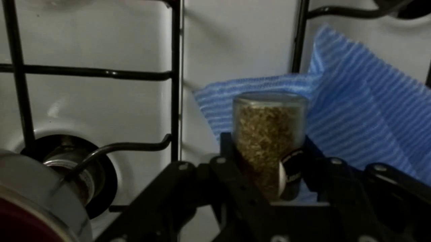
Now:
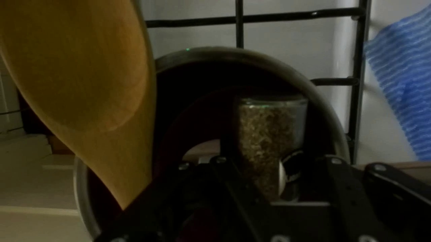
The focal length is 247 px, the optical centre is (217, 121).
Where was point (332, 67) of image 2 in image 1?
[157, 121]
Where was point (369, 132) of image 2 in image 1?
hidden
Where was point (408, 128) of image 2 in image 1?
hidden
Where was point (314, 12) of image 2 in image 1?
[110, 72]
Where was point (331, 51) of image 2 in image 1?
[155, 105]
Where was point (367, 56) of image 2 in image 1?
[182, 118]
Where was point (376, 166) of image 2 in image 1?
on the gripper
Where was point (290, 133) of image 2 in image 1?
moved
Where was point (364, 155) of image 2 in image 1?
hidden
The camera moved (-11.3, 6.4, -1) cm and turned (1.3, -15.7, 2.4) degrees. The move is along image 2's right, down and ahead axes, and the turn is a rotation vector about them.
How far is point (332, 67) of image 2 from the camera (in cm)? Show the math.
Match in image 1: (157, 121)
Lens distortion: small
Without the rotation = (157, 121) rotated by (-1.3, 15.7, -2.4) degrees = (226, 128)
Disparity in x = 226 − 332 = -106 px
Pixels from centre = 226 − 217 = 9 px
Depth = (focal length × move right − pixels from centre × move ahead) ÷ disparity = (247 × (-11.3) − 9 × (-1)) ÷ (-106) = (-2791.1 − (-9)) ÷ (-106) = -2782.1 ÷ (-106) = 26.2 cm
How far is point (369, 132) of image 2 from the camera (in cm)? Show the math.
Match in image 1: hidden, so can't triangulate
Depth ≈ 25.4 cm
